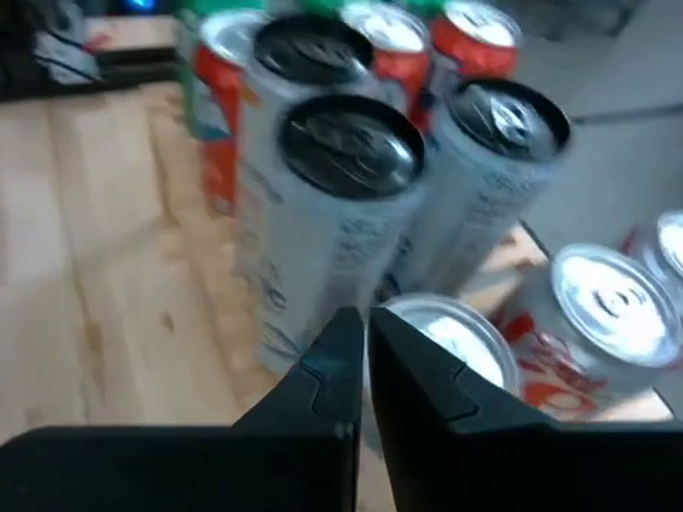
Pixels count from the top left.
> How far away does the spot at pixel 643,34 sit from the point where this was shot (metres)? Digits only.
3.172
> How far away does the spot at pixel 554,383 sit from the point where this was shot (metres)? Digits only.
0.188
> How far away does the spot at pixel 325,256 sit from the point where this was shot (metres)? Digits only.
0.166
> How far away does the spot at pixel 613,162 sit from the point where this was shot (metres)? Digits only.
2.220
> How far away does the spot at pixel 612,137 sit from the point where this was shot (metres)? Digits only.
2.345
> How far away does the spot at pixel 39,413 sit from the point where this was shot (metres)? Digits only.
0.375
